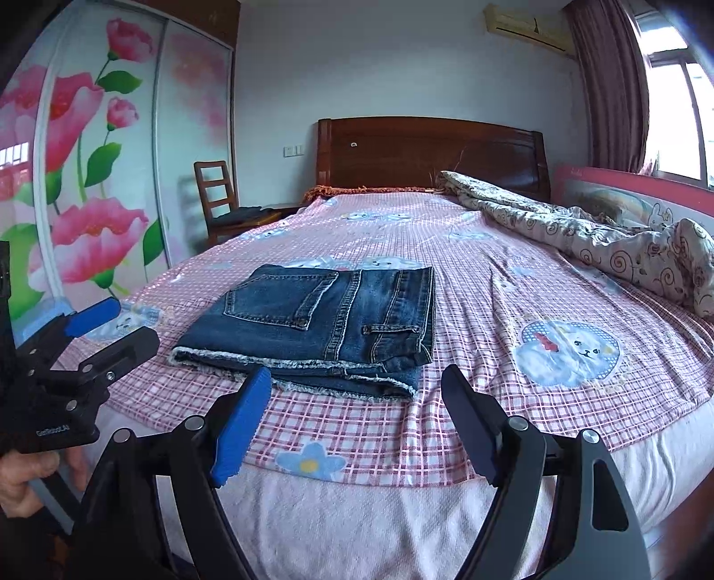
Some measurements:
Tell me the distance between the camera and the spot at pixel (436, 461). Report lengths in m. Just the number. -> 0.17
How much is the distance from the spot at pixel (458, 258) to the spot at pixel (376, 467)? Report lengths in m. Just the number. -> 0.51
Is the camera more than 0.8 m away from the spot at pixel (201, 186)? Reply YES or NO. -> YES
Where along the depth axis is the spot at pixel (544, 135), counting from the camera? Report lengths in m. Just the number. -> 1.56
Could you tell me how far apart the spot at pixel (201, 186) and the spot at pixel (436, 461) really are? Report lengths in m. Just the number. -> 1.72
How far is the spot at pixel (507, 110) from the spot at pixel (282, 157)? Report lengths in m. Just the number. -> 1.83
From where this photo was taken, how far away is the spot at pixel (507, 110)? Report lengths in m. Just the number. -> 1.54
How far back from the lens is the spot at pixel (376, 467)? Report lengths in m. Just the number. -> 0.17
